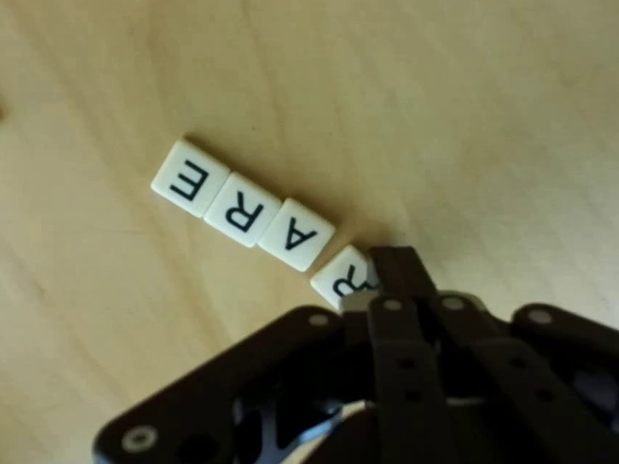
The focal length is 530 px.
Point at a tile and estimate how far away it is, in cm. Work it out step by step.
Location: (297, 234)
Edges: (273, 220), (320, 251)
Size in the image = √((320 − 273)² + (251 − 220)²) = 56 px
True size ≈ 1.8 cm
Distance from the camera = focal length × true size ÷ size in the image = 530 × 1.8 ÷ 56 = 17.0 cm
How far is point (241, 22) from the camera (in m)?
0.15
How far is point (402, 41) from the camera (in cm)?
14.8
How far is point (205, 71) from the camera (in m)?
0.15
